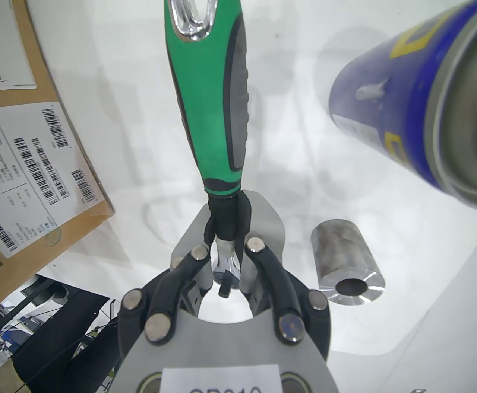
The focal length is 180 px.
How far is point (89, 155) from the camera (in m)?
0.181
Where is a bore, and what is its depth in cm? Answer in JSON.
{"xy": [343, 260], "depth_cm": 10.9}
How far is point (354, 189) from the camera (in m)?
0.128
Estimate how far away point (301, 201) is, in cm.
14.4
